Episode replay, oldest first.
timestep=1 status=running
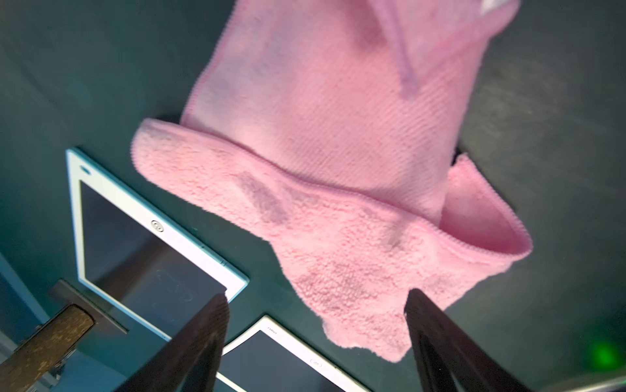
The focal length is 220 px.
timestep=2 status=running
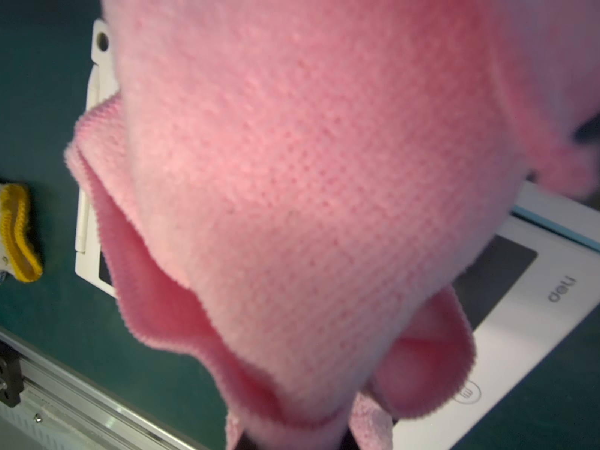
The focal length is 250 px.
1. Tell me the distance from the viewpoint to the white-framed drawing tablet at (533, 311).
The camera is 11.2 cm from the white-framed drawing tablet at (533, 311).
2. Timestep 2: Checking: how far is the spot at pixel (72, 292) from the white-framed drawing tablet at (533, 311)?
29.2 cm or so.
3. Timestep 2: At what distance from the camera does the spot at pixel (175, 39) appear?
That's 4.6 cm.
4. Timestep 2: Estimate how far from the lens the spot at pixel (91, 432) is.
Roughly 24.9 cm from the viewpoint.
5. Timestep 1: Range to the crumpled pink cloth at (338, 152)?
Looks like 10.6 cm.
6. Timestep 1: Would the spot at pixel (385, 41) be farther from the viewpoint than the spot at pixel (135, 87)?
no
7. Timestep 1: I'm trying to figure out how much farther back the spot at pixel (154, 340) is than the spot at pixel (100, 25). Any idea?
by 24.4 cm
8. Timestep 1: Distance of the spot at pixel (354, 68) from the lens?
Around 9.0 cm.
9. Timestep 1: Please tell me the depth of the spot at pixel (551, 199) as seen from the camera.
The spot at pixel (551, 199) sits about 10.0 cm away.
